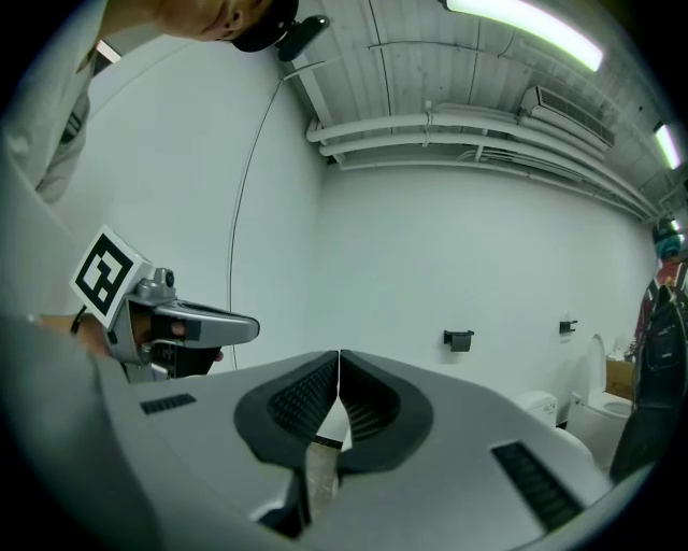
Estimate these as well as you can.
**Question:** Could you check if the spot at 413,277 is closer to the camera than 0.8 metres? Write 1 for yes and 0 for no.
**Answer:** 0

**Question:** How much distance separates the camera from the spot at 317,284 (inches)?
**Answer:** 50.3 inches, roughly.

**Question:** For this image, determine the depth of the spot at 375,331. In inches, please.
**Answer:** 42.5 inches.

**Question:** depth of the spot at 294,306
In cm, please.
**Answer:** Roughly 109.9 centimetres from the viewpoint.

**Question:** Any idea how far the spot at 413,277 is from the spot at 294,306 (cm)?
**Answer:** I get 86.5 centimetres.

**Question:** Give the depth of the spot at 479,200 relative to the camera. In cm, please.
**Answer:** Roughly 103.6 centimetres.

